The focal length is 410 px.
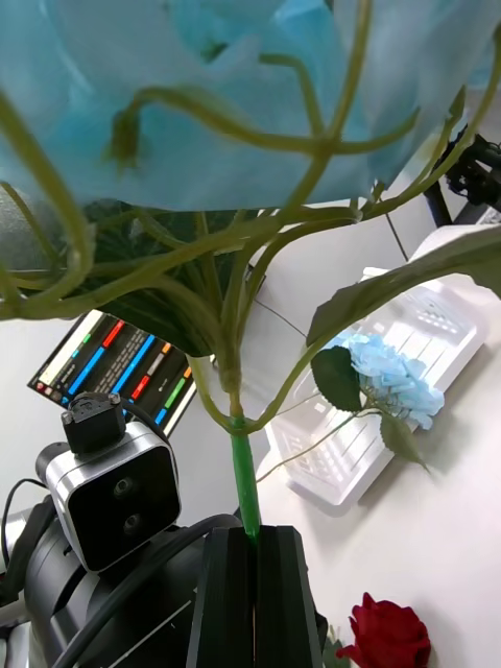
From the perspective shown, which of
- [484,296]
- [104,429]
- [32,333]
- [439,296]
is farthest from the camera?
[32,333]

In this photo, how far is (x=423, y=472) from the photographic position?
0.554 metres

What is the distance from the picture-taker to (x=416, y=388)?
0.554 metres

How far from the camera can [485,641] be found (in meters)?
0.375

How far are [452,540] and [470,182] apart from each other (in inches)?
29.42

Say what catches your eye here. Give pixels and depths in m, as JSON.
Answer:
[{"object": "red flower", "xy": [389, 634], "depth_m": 0.407}]

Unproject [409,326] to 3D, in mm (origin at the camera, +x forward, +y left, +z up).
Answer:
(765, -307, 17)

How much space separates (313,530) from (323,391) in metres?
0.283

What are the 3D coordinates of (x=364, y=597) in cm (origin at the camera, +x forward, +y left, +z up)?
(43.9, -12.9, -28.4)

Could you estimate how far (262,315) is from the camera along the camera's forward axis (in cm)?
236.3

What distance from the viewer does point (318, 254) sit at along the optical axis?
91.70 inches

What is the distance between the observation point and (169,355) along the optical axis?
1.938m

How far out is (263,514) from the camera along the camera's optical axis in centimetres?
86.1

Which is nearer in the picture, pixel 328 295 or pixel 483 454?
pixel 483 454

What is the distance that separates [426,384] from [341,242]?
189.6cm

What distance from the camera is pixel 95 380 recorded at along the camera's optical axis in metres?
1.871

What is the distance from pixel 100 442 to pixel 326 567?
22.39 inches

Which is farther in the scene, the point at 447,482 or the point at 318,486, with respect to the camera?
the point at 318,486
